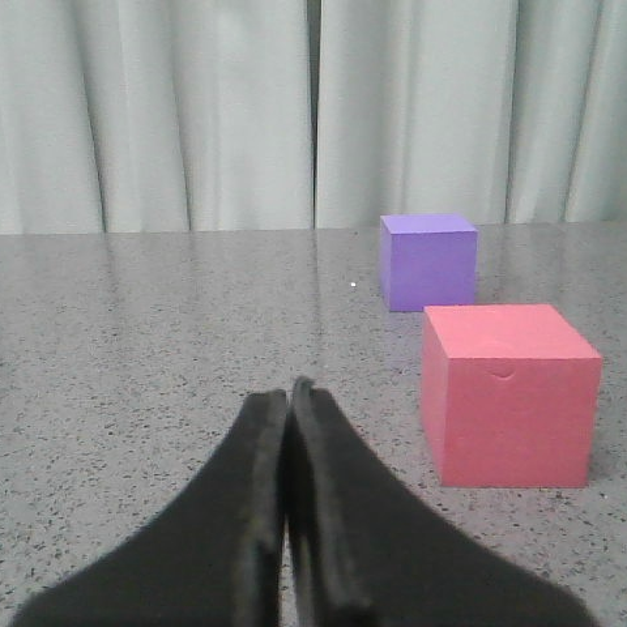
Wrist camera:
Prompt: Which side should I shove the purple cube located at <426, 251> from, right or left, so it slides out of the frame across the closer side edge?
Response: Left.

Prompt: A vertical line starts at the photo's centre and slides sideways. To reach a side edge without ever crossing the pink cube located at <511, 372>, which way should it slide, left or right?
Response: Left.

